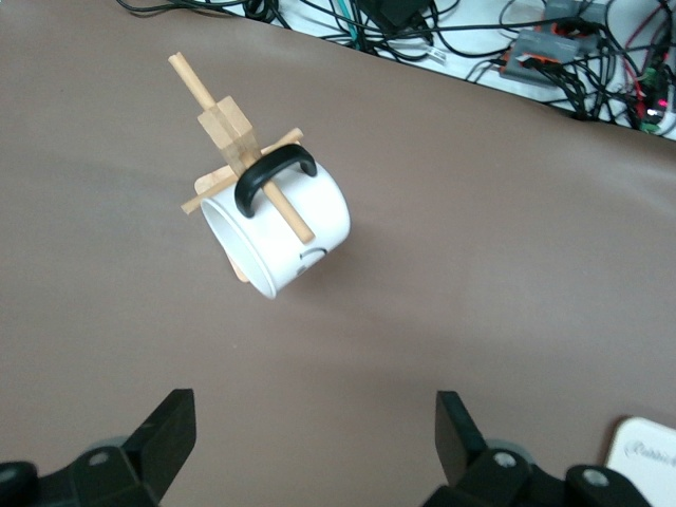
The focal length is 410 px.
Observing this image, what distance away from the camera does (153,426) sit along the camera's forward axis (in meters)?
0.12

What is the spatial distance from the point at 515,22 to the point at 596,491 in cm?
72.7

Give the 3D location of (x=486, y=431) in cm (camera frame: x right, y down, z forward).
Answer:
(21.4, 25.6, 60.1)

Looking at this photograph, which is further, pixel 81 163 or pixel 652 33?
pixel 652 33

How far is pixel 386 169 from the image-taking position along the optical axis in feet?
1.99

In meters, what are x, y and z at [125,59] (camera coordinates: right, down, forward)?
(-0.309, -0.283, 0.579)

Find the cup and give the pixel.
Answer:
(280, 228)

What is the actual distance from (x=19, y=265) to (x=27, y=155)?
15.2 centimetres

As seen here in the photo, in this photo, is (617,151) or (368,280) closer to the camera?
(368,280)

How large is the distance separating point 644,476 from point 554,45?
26.02 inches

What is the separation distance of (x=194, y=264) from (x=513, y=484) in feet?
1.77

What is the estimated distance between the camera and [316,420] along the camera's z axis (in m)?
0.58

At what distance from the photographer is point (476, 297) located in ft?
2.00

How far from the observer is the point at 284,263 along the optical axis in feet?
0.99

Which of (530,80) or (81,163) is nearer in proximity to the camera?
(81,163)

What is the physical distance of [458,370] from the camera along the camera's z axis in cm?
60.2

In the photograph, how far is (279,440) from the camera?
573 millimetres

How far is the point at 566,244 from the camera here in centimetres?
62.6
